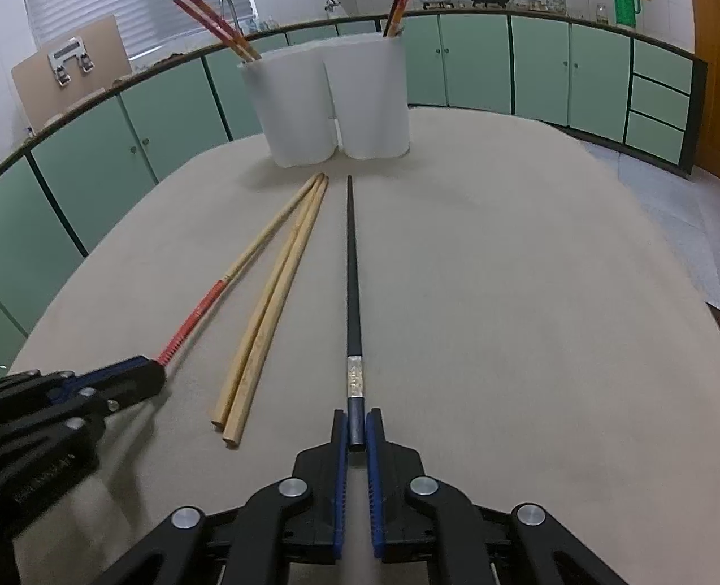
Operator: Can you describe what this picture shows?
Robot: Robot grippers are at a pale table where several chopsticks lie in front of two white containers, with green cupboards around the room behind.
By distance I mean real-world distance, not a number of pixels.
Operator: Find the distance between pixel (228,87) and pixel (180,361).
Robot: 165.7 centimeters.
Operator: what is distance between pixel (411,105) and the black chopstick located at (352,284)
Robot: 253.9 centimeters.
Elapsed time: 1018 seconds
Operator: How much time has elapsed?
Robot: 1018 seconds have elapsed.
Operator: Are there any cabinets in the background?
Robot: Yes, there are cabinets along the back of the room.
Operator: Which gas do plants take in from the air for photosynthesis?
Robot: Carbon dioxide
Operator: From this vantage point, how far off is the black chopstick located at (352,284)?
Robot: 17.9 centimeters.
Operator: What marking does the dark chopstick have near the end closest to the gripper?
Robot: It has a shiny silvery band near that end.
